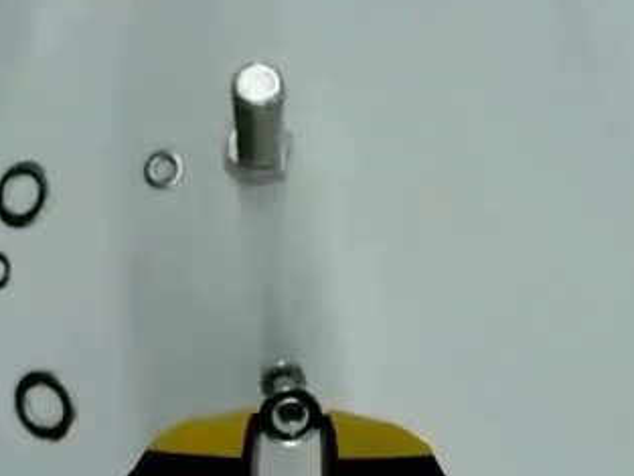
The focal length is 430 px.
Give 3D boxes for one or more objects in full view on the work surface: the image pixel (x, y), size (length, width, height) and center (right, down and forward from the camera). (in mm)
1. silver metal bolt: [258, 152]; [28, 21, 67]; [-24, -44, 171] mm

